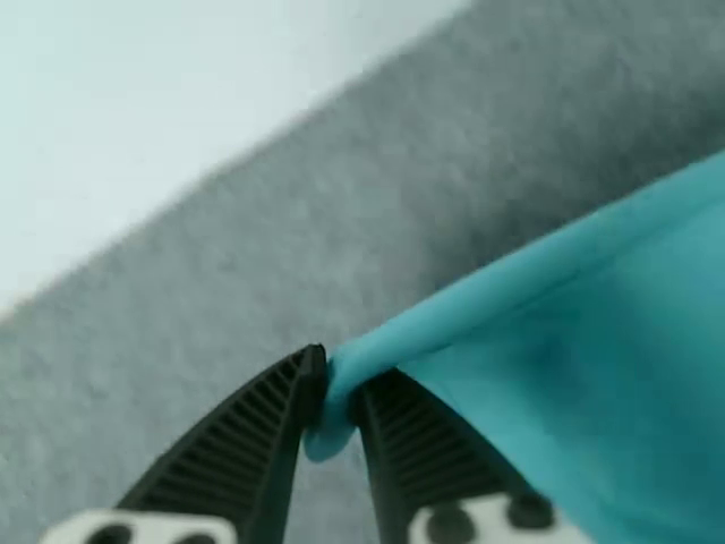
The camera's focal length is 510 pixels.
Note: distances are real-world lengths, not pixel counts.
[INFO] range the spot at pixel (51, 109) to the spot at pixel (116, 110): 33 millimeters.
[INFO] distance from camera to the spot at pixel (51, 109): 291 millimeters.
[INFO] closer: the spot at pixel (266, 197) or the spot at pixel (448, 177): The spot at pixel (448, 177).
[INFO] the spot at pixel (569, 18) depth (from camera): 273 millimeters.
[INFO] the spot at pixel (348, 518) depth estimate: 242 millimeters.
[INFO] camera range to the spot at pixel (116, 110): 305 millimeters.
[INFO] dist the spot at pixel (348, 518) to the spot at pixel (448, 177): 177 millimeters.
